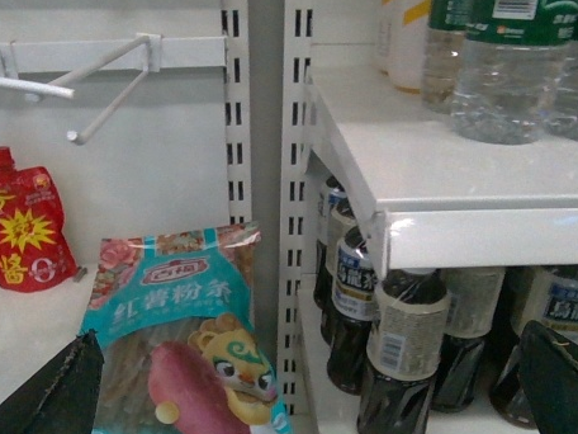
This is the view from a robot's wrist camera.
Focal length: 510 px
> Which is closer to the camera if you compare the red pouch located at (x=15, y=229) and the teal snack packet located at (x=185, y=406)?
teal snack packet
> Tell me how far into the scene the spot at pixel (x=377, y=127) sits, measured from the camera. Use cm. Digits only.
37.7
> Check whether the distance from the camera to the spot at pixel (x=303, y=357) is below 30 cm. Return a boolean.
false
